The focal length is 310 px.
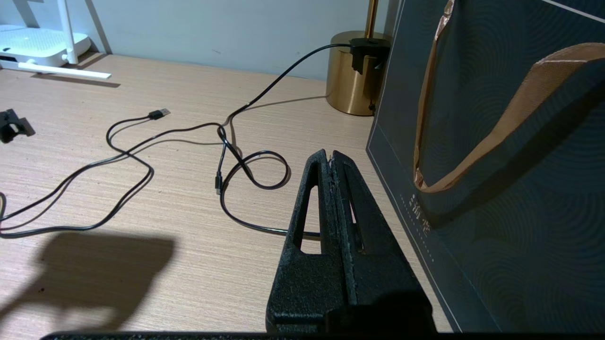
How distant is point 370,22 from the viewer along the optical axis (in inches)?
20.69

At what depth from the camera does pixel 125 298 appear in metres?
0.290

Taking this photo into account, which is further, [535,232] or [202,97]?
[202,97]

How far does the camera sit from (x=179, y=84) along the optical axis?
1.981 ft

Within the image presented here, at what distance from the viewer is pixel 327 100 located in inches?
23.47

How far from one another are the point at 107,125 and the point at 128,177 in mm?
141

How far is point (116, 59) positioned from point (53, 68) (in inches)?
4.81

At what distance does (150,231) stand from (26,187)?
0.624ft

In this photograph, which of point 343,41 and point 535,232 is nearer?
point 535,232

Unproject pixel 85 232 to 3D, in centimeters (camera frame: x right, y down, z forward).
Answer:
(-24.8, 6.9, 34.2)

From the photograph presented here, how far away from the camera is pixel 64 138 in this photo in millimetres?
462

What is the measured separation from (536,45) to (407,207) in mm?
229

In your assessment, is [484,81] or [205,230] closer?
[484,81]

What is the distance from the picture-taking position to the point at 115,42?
2.187 ft

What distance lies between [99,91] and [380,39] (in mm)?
523

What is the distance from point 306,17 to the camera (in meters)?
0.586

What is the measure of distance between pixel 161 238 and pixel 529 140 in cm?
35.4

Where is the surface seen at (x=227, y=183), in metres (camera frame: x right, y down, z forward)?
(-0.105, 0.016, 0.413)

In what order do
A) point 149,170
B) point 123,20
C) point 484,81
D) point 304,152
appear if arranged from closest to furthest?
point 484,81
point 149,170
point 304,152
point 123,20

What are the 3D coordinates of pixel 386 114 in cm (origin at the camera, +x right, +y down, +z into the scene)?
(11.4, -7.8, 42.0)

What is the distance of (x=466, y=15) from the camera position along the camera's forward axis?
0.244 metres

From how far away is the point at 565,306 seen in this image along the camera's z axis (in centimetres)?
17.9

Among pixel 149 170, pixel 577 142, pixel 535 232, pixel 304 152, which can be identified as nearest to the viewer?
pixel 577 142
